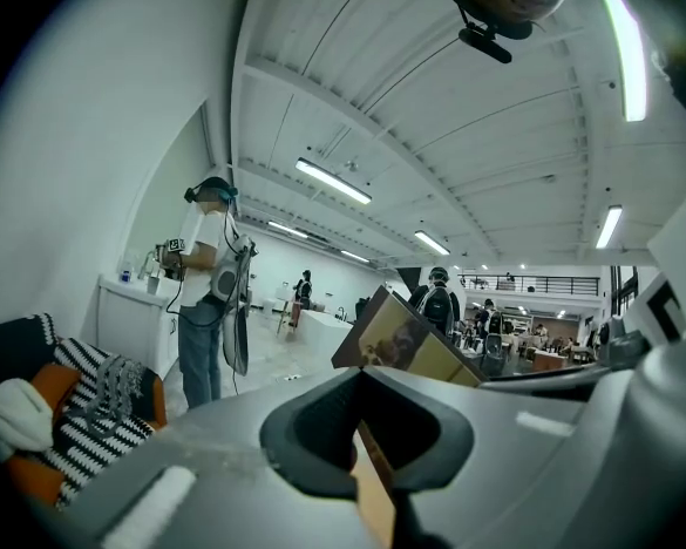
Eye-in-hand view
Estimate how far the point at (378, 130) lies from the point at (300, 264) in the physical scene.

3.86 meters.

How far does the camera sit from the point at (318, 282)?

4.91 meters.

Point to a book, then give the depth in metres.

(399, 339), 0.20 meters

